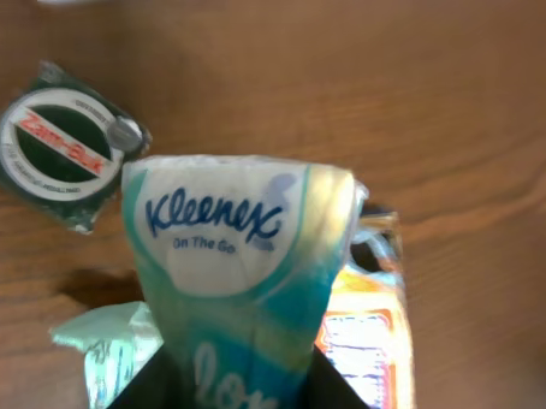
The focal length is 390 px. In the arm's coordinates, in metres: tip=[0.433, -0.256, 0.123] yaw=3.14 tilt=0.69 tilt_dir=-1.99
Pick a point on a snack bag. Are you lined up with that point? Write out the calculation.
Snack bag: pixel (365, 336)
Where the gripper would land if it went straight down: (229, 355)
Error right in the image ≈ 0.092 m
Error up in the image ≈ -0.009 m, ignoring height (the point only appears above the landing spot because of the viewpoint)
Image right, in the arm's axes = (cos(yaw), sin(yaw)) = (cos(3.14), sin(3.14)) = (-1.000, 0.002)
Image up, in the arm's axes = (-sin(yaw), cos(yaw)) = (-0.002, -1.000)
Move = error right × image right + error up × image up = 0.092 × (-1.000, 0.002) + (-0.009) × (-0.002, -1.000) = (-0.092, 0.009) m
Target = tip + move = (0.433, -0.256) + (-0.092, 0.009) = (0.341, -0.247) m
Length of the move = √((-0.092)² + 0.009²) = 0.092 m
Lined up (within 0.02 m)? 0.092 ≥ 0.02, so no
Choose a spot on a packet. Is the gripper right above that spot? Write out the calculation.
Packet: pixel (63, 140)
Where the gripper would land if it went straight down: (229, 355)
Error right in the image ≈ -0.052 m
Error up in the image ≈ 0.083 m
Image right, in the arm's axes = (cos(yaw), sin(yaw)) = (cos(3.14), sin(3.14)) = (-1.000, 0.002)
Image up, in the arm's axes = (-sin(yaw), cos(yaw)) = (-0.002, -1.000)
Move = error right × image right + error up × image up = -0.052 × (-1.000, 0.002) + 0.083 × (-0.002, -1.000) = (0.052, -0.083) m
Target = tip + move = (0.433, -0.256) + (0.052, -0.083) = (0.485, -0.339) m
Length of the move = √(0.052² + (-0.083)²) = 0.098 m
Lined up (within 0.02 m)? 0.098 ≥ 0.02, so no
